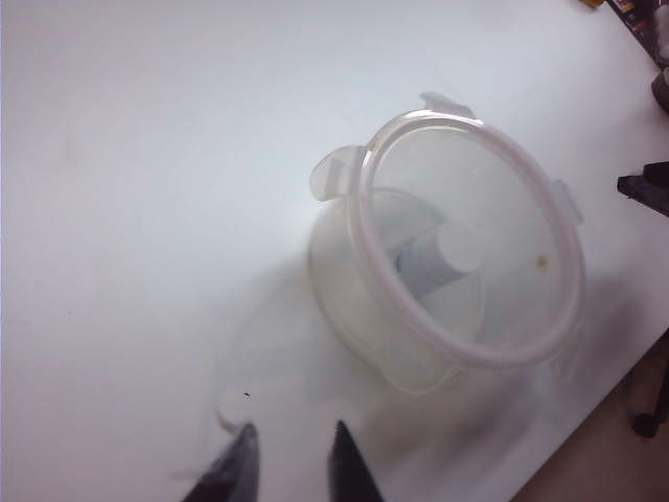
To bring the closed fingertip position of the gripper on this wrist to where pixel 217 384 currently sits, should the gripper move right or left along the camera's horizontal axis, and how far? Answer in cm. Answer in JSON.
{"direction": "left", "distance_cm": 5.8}

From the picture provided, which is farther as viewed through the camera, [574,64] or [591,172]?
[574,64]

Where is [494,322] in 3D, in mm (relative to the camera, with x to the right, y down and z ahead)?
(102, 47, 320)

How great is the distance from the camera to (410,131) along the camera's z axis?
0.27 meters

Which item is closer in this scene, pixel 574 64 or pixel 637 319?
pixel 637 319

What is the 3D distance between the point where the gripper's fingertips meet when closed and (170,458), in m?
0.17

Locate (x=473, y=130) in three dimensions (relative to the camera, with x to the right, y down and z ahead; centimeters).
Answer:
(8.1, -7.7, 29.9)

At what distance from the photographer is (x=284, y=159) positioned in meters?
0.33

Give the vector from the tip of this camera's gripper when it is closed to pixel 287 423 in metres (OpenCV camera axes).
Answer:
(-0.021, 0.056, 0.167)

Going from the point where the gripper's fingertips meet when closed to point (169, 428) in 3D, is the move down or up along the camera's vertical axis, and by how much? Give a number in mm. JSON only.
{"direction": "down", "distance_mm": 49}

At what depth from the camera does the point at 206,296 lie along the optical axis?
26.8 cm

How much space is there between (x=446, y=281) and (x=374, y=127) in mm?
155

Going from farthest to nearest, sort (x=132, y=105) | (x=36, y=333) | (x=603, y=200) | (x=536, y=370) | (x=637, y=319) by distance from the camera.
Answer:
1. (x=603, y=200)
2. (x=637, y=319)
3. (x=536, y=370)
4. (x=132, y=105)
5. (x=36, y=333)

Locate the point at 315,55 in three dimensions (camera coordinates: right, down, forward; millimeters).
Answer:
(-23, -157, 380)

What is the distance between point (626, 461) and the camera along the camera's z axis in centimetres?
137.1

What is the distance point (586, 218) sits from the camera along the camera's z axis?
456 millimetres

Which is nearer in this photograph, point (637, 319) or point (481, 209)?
point (481, 209)

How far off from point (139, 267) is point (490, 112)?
0.35m

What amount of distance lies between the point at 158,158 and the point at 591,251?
37.6 centimetres

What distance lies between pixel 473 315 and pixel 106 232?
24.7cm

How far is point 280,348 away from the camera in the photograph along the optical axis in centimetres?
27.6

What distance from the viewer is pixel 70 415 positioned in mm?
220

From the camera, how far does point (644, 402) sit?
1494mm

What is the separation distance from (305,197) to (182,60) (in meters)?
0.12

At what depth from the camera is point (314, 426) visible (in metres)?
0.27

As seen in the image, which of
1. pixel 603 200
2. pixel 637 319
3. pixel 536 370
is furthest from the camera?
pixel 603 200

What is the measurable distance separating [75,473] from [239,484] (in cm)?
18.0
